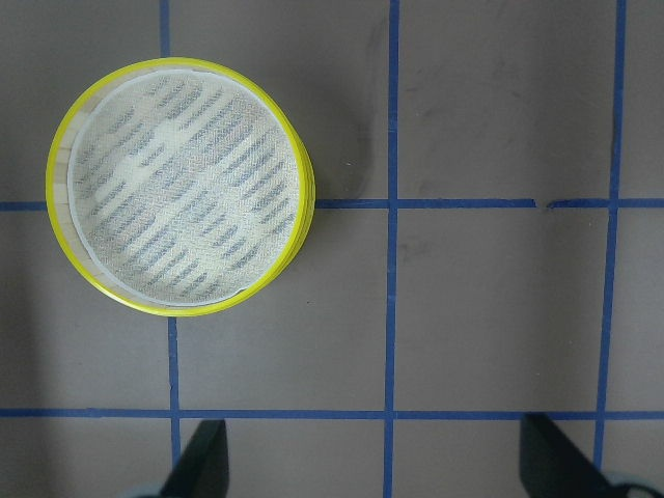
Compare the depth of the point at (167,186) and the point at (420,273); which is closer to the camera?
point at (167,186)

